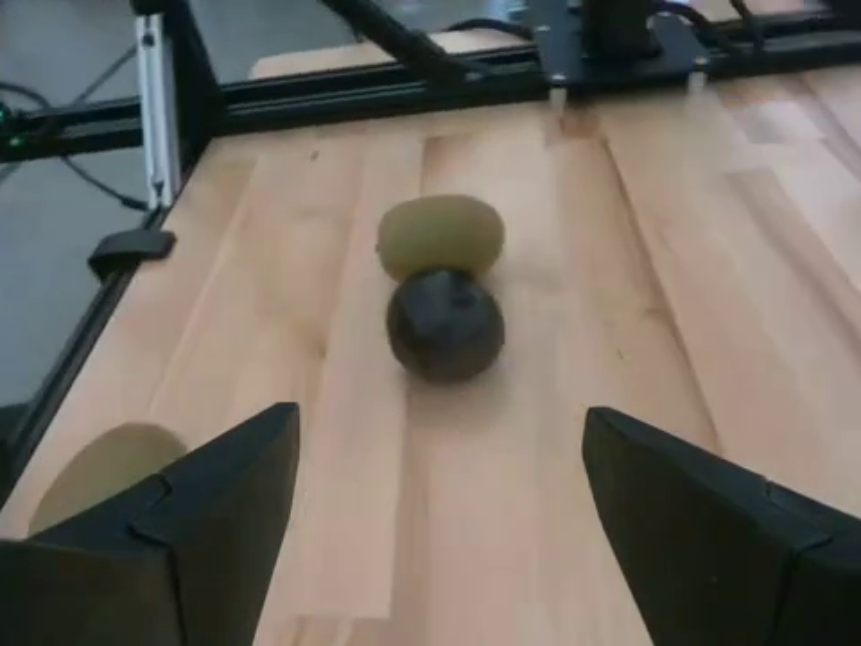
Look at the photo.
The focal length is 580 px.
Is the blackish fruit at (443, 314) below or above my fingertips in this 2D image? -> above
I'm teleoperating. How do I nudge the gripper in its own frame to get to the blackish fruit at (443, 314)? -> right 1.0 cm; down 3.3 cm; forward 15.6 cm
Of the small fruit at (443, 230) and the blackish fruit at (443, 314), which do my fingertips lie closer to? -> blackish fruit
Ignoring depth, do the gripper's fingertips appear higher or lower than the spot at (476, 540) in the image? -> higher
